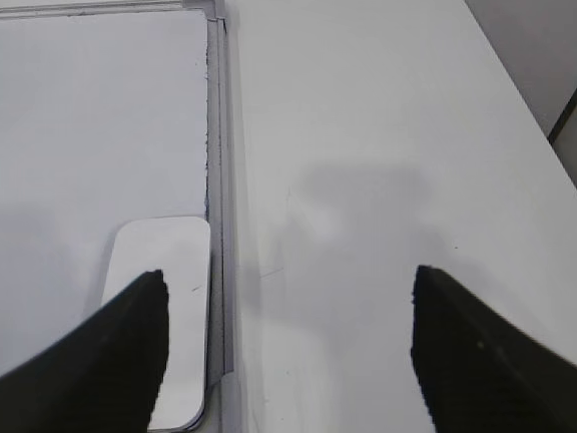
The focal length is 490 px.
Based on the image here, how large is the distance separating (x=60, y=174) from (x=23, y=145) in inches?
1.91

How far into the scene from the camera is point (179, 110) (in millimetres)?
426

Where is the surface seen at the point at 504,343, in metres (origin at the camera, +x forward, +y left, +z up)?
(0.085, -0.037, -0.022)

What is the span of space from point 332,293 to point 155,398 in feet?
0.765

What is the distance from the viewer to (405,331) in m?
0.323

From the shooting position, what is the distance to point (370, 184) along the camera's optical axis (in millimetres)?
390

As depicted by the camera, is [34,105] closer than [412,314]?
No

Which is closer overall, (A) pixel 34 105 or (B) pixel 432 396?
(B) pixel 432 396

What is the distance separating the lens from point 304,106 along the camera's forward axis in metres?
0.440

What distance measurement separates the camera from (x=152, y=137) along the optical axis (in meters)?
0.408

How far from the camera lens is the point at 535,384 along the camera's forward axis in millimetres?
73

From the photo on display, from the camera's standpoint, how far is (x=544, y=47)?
791 mm

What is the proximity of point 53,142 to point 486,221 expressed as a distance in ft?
1.145

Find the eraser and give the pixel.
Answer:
(175,297)

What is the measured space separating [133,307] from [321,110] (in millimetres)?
362

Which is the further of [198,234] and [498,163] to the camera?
[498,163]

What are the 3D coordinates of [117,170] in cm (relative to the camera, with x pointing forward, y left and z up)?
(38.8, 13.4, 3.6)

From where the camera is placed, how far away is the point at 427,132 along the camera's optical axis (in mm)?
422
